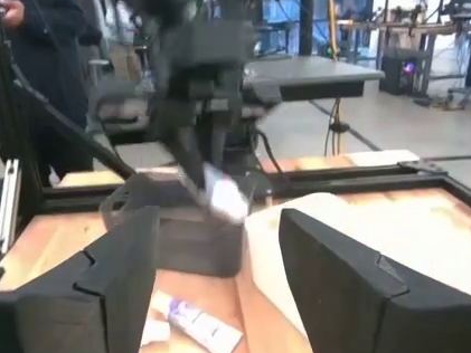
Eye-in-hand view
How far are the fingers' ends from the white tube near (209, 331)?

Around 30.8 cm, I'd say.

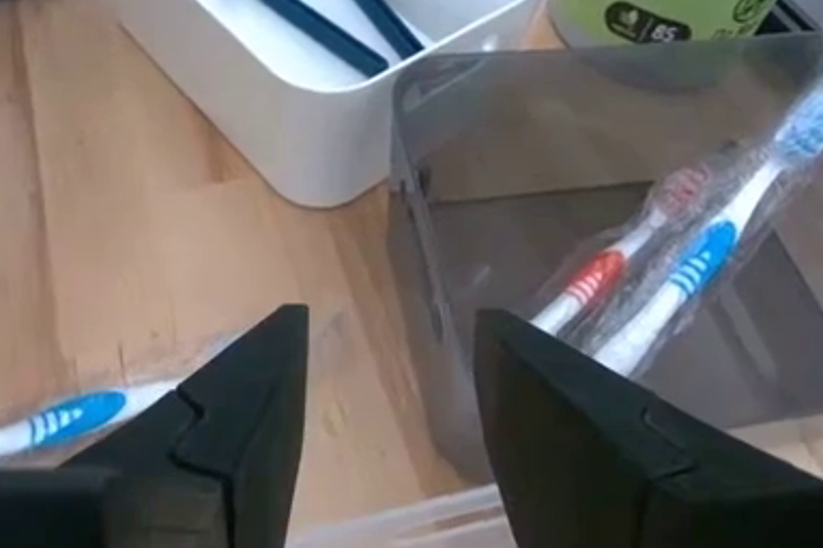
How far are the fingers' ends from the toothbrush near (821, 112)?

Around 23.3 cm, I'd say.

